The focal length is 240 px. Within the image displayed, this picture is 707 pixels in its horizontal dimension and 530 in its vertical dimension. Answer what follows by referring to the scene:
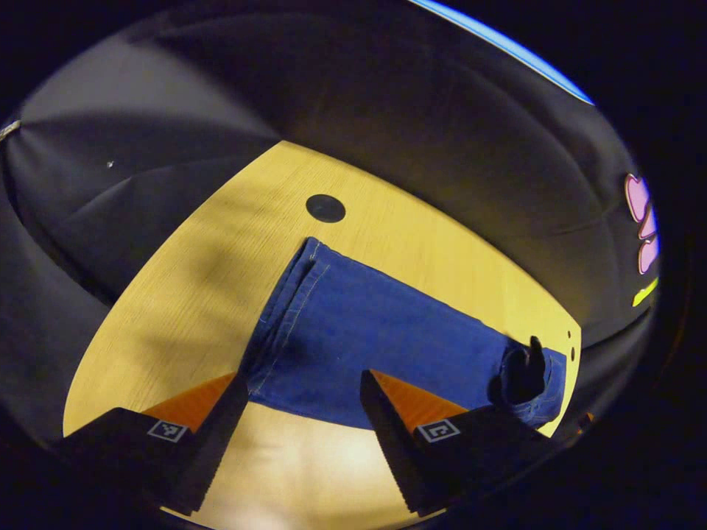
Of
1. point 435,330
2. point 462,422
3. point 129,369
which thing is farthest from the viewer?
point 435,330

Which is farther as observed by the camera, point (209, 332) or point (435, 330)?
point (435, 330)

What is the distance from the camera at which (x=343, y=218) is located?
12.75 inches

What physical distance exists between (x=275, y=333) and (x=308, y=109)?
0.334 metres

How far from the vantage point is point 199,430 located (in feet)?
0.187

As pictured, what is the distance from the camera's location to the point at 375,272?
293mm

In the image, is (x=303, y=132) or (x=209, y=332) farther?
(x=303, y=132)

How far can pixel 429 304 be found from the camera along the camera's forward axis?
30.4cm

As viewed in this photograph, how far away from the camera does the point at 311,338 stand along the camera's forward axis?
0.227 m

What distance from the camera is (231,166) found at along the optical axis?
0.347 m

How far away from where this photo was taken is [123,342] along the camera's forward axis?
0.455 feet

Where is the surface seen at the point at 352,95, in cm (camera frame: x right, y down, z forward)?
(1.3, -24.1, 22.4)

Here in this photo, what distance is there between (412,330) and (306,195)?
0.252 meters

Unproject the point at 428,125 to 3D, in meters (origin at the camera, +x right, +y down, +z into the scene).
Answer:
(0.108, -0.201, 0.244)

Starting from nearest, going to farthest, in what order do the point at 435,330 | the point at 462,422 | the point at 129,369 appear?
the point at 462,422, the point at 129,369, the point at 435,330

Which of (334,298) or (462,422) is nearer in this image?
(462,422)

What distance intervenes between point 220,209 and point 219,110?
0.199 m

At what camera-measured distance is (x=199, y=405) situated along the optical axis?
7.8cm

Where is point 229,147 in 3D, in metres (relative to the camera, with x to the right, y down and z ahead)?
(-0.204, -0.239, 0.322)

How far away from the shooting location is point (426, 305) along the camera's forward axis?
301 millimetres

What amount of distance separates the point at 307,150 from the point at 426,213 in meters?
0.248

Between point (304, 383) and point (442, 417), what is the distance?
0.518ft

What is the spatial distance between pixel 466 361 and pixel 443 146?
334 mm
